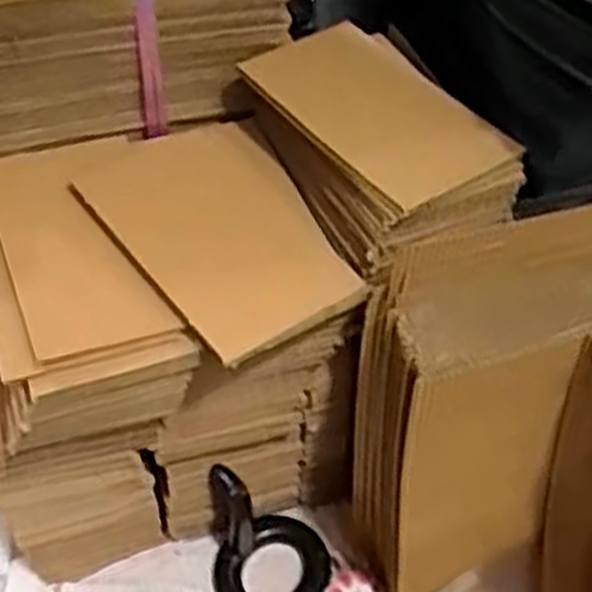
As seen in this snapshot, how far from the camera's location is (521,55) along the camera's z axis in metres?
0.474

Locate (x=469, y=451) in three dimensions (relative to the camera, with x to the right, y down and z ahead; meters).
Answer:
(0.085, 0.076, 0.467)

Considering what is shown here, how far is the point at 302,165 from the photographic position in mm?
512

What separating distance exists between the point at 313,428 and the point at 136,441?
0.106 metres

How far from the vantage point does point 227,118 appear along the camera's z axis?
548 mm

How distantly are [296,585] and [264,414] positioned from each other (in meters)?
0.127

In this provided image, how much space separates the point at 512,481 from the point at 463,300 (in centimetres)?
12.2

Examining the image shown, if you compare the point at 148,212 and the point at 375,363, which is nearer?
the point at 375,363

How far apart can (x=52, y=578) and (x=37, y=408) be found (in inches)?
7.92

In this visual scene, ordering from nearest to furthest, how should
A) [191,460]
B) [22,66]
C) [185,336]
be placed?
[185,336] → [22,66] → [191,460]

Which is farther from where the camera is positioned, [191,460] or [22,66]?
[191,460]

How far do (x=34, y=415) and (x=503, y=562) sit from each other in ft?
0.914

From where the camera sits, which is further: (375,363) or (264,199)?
(264,199)

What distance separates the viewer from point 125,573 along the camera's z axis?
1.867 ft

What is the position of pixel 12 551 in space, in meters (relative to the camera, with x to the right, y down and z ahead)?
(-0.171, 0.154, 0.561)

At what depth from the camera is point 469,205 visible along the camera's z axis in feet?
1.530

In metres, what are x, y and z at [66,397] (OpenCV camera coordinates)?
(-0.103, 0.045, 0.415)

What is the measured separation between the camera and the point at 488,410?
0.449m

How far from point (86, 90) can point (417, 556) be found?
306mm

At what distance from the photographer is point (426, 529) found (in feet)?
1.627

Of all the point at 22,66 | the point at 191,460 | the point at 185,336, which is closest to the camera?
the point at 185,336

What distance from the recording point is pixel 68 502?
50.4 centimetres

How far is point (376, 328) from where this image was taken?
0.453 meters
